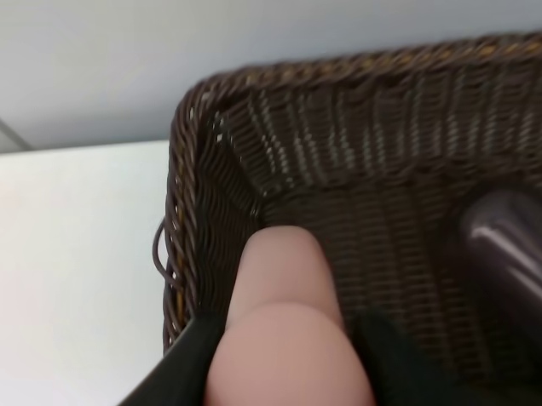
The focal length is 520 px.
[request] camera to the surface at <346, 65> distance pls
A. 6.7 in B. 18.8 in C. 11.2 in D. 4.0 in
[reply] C
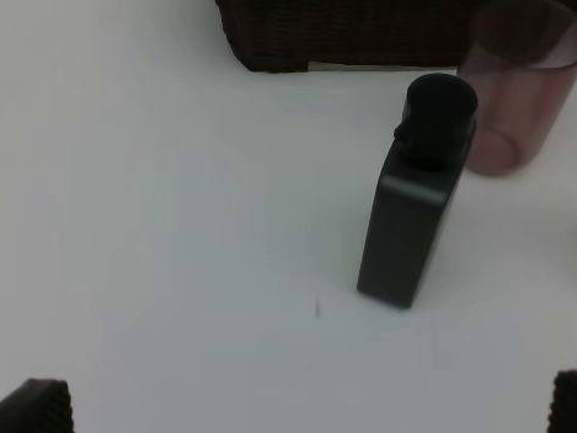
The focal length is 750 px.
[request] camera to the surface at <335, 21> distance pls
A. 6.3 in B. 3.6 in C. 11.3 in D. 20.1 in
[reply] D
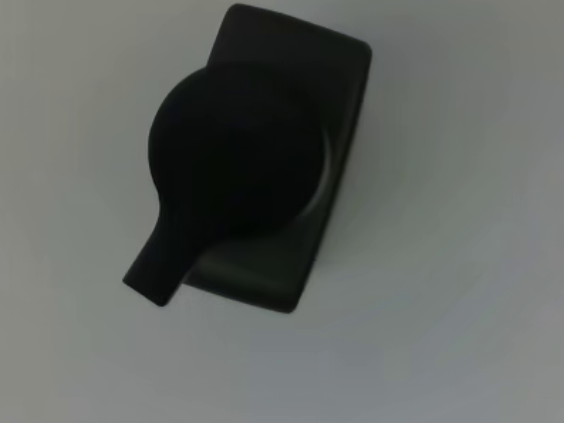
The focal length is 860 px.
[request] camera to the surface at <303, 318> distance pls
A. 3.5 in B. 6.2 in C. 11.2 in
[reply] C
